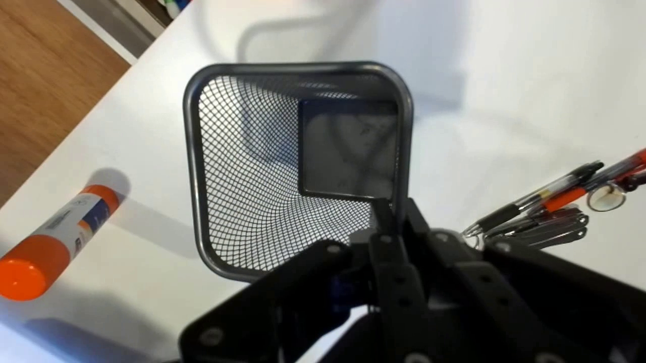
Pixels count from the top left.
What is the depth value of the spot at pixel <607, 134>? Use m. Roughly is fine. Close to 0.34 metres.
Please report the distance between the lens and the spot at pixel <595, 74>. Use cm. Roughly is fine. The depth is 31 centimetres.
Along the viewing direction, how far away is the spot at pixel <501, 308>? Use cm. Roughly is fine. The depth is 9 centimetres.
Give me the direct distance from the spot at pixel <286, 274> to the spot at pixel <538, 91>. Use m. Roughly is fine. Best guess: 0.30 metres.
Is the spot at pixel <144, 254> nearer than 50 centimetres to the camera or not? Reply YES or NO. YES.
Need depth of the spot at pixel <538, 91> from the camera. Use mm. Looks like 310 millimetres.
